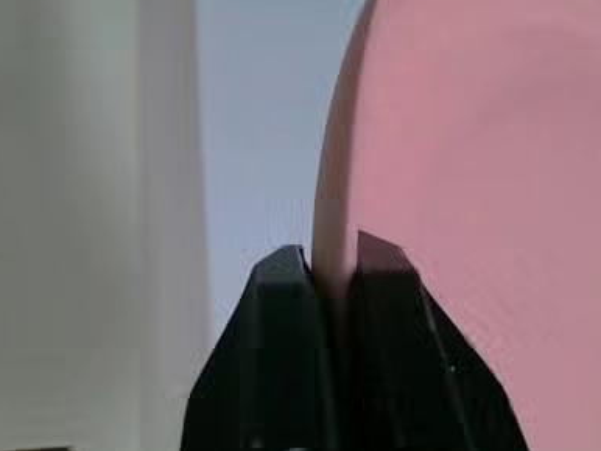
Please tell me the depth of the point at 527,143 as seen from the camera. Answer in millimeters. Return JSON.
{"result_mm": 145}
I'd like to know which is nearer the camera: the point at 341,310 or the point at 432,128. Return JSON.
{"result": "point at 341,310"}
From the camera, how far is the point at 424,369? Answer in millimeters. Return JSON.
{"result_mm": 68}
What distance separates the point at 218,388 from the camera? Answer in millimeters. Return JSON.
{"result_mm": 68}
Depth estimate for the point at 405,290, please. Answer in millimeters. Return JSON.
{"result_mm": 77}
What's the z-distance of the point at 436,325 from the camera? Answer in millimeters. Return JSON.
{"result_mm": 74}
